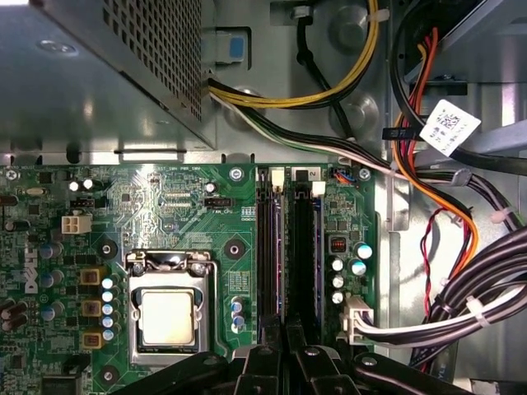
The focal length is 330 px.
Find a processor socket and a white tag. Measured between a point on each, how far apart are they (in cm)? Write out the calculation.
Processor socket: at (166, 316), depth: about 18.3 cm
White tag: at (450, 123), depth: about 10.3 cm
Offset in the image plane: about 14.4 cm
Depth offset = 18.3 - 10.3 = 8.0 cm
Straight-line distance = sqrt(offset in the image plane^2 + depth offset^2) = sqrt(14.4^2 + 8.0^2) = 16.5 cm
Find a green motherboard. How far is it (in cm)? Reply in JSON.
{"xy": [165, 206], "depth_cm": 18.9}
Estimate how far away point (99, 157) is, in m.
0.196
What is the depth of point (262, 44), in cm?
19.6
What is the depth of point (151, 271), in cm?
18.4
